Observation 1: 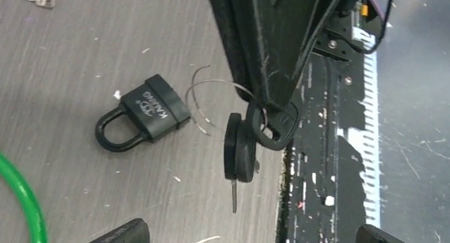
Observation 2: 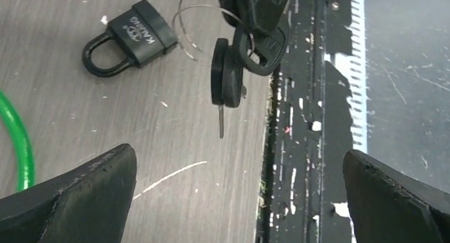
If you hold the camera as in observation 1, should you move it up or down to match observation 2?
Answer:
down
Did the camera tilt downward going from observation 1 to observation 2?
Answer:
yes
